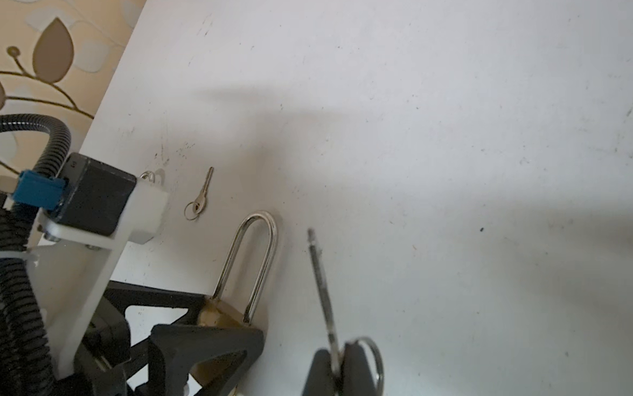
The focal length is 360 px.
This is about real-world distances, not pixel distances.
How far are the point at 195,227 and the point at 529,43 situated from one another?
298 millimetres

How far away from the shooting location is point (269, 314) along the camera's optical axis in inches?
10.09

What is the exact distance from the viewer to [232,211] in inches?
12.44

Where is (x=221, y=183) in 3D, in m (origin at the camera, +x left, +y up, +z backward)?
(0.086, 0.015, -0.341)

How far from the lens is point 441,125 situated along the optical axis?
0.206 meters

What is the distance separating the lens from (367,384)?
81 millimetres

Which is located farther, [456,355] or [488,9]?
[488,9]

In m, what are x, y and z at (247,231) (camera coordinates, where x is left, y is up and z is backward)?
(0.054, -0.023, -0.297)

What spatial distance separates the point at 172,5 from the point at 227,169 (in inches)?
15.92

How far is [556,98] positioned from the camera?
0.169 metres

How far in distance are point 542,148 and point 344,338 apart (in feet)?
0.462

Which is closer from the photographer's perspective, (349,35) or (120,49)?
(349,35)

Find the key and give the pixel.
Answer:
(322, 289)

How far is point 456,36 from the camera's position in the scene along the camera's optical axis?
21.6 cm

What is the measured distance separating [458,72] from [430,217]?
0.084 m

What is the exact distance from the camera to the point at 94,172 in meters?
0.174

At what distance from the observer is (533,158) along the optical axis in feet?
0.556

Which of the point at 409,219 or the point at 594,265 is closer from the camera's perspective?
the point at 594,265

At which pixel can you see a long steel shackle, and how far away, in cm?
[252,261], 28.2 cm
